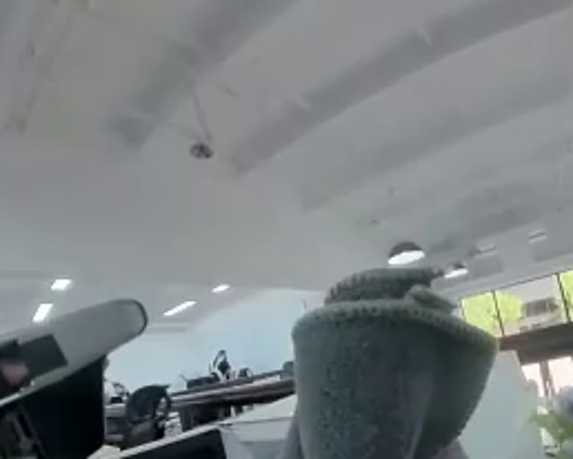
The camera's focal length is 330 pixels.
**Question:** how far away is pixel 209,213 from the camera in this shot
(in m)
**Answer:** 4.34

**Question:** What's the length of the vector from pixel 74,320 to pixel 81,378, in m?
**Answer:** 0.03

**Question:** depth from camera for pixel 161,207
(in m)
**Answer:** 3.97

**Question:** Pixel 312,74 to pixel 420,349, how far, in m?
**Answer:** 3.53

**Question:** How far is pixel 161,207 to pixel 212,191, in m?
**Answer:** 0.65

